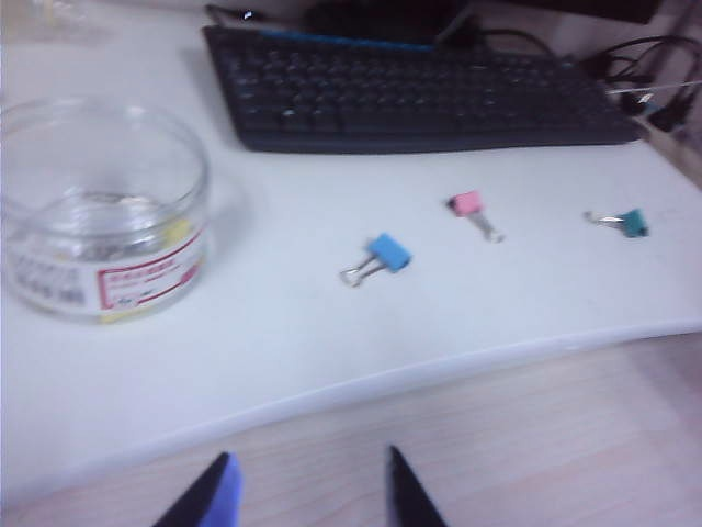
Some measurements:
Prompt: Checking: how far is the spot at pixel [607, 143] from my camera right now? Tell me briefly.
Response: The spot at pixel [607, 143] sits 20.4 inches from the camera.

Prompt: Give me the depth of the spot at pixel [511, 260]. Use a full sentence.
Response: Looking through the camera, the spot at pixel [511, 260] is about 14.0 inches away.

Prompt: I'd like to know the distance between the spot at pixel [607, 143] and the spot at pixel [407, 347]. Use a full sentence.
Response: The actual distance between the spot at pixel [607, 143] and the spot at pixel [407, 347] is close to 14.6 inches.

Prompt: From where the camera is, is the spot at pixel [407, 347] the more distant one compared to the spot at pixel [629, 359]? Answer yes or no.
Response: No.

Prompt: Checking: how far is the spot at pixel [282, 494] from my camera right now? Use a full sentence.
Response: The estimated depth of the spot at pixel [282, 494] from the camera is 10.4 inches.

